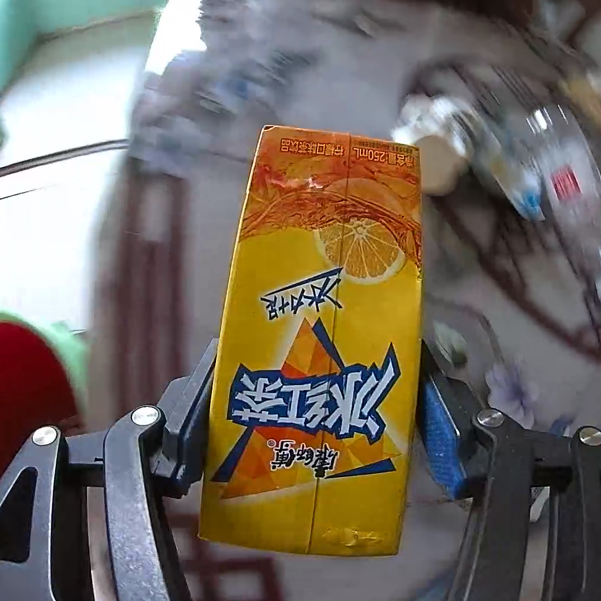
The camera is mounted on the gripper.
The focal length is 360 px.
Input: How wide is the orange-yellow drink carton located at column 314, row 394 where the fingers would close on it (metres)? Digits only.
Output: 0.05
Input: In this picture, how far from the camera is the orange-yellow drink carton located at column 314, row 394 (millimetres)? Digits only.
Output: 88
